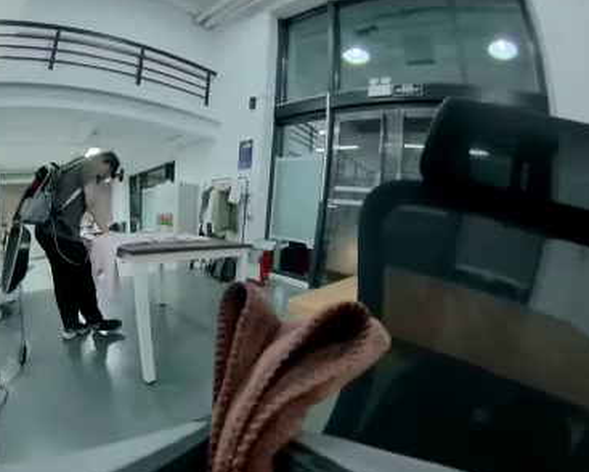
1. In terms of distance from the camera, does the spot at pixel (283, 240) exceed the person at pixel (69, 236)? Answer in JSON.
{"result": true}
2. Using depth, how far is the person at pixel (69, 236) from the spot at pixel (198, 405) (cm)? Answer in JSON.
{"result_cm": 126}
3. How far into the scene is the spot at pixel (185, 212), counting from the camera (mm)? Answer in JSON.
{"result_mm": 4115}
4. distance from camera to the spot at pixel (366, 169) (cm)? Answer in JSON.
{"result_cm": 311}
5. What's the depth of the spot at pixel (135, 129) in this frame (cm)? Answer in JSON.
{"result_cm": 349}
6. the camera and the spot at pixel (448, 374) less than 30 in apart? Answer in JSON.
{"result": true}
